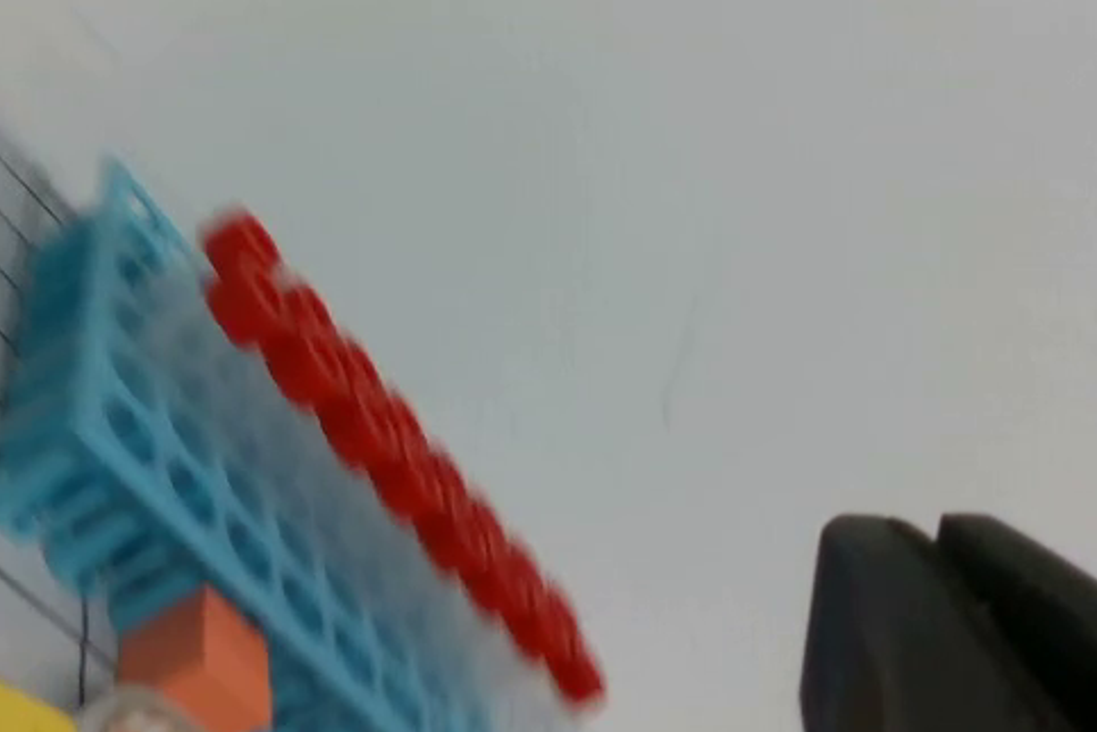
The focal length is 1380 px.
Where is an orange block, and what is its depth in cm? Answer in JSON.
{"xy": [201, 655], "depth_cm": 42.4}
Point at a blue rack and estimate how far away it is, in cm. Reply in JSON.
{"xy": [139, 508], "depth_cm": 43.2}
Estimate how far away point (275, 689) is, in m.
0.492
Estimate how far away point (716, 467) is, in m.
0.839
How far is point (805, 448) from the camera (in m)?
0.839
